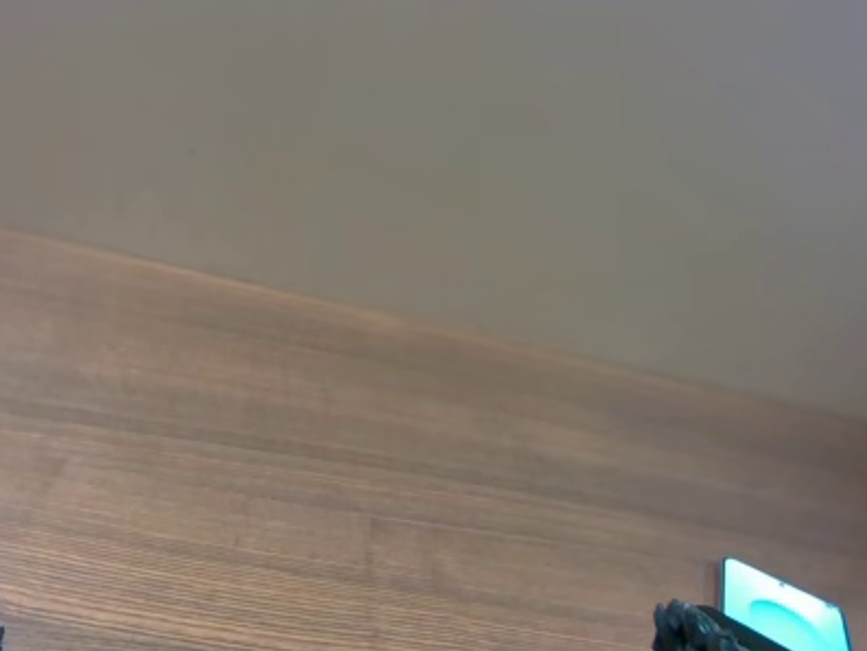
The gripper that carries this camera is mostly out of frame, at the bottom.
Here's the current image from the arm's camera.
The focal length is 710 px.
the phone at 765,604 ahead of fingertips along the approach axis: 23.2 cm
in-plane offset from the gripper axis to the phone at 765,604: right by 24.0 cm, down by 21.3 cm
